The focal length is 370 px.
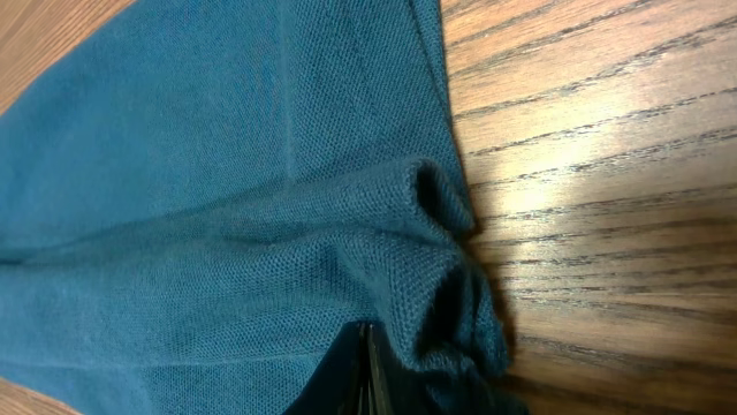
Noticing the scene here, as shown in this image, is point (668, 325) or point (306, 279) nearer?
point (668, 325)

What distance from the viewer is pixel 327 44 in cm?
10.9

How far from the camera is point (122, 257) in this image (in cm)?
17.2

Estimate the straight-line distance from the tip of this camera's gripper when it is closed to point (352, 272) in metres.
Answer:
0.018

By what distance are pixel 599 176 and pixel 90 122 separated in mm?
238

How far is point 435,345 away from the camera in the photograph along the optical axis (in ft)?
0.287

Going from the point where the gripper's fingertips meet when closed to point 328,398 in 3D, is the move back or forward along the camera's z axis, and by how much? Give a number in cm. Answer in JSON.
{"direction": "back", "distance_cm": 3.7}

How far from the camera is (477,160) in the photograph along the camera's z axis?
0.308 feet

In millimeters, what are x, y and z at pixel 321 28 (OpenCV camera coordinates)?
(-13, -52, 108)

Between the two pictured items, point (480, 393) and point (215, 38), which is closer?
point (480, 393)

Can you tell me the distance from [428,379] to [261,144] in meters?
0.091

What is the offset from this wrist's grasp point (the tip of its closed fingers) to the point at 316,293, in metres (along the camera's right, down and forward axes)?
(-0.014, -0.010, 0.013)

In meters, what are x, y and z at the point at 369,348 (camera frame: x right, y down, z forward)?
(0.001, 0.031, 0.080)

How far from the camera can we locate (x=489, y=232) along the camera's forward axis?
0.301 ft

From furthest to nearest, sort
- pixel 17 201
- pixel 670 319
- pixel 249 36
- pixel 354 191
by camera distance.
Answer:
pixel 17 201, pixel 249 36, pixel 354 191, pixel 670 319

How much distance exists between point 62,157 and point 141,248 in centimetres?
10.9

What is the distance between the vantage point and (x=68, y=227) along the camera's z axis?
0.219 metres

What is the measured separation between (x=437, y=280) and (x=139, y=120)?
0.164m

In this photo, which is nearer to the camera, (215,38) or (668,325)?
(668,325)

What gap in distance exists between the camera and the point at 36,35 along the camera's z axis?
263mm

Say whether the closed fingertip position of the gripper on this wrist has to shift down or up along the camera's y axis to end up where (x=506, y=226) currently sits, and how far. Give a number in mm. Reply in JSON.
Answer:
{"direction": "up", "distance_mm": 30}

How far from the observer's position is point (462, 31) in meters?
0.097

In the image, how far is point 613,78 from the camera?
7.9 centimetres

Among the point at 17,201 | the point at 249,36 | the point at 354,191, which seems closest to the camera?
the point at 354,191

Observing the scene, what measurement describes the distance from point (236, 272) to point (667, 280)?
112 millimetres

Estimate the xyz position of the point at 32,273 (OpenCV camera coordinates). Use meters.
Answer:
(-0.193, 0.039, 0.215)

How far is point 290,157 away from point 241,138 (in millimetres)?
28
